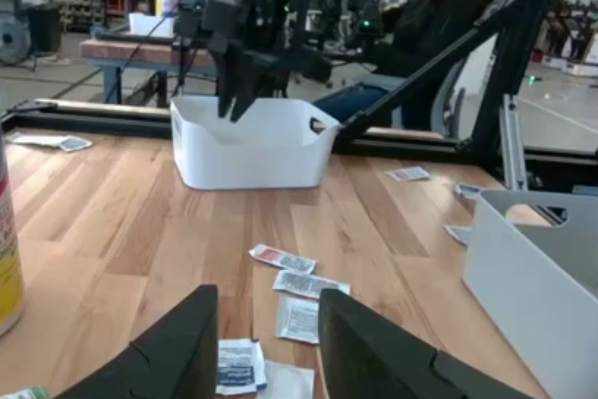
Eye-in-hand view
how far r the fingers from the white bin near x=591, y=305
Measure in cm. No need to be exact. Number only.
25
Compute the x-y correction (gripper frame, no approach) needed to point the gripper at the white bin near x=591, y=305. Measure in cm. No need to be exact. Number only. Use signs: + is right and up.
19, -8
